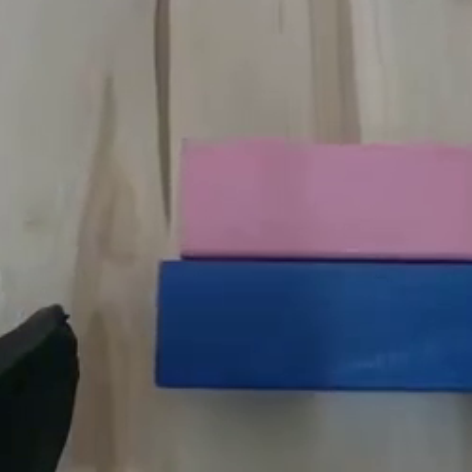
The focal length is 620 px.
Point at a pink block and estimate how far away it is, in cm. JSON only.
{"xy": [363, 199], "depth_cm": 12.3}
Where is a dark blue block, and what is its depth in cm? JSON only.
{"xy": [349, 325], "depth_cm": 11.7}
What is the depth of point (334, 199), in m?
0.123
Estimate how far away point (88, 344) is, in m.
0.131
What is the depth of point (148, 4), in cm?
14.8
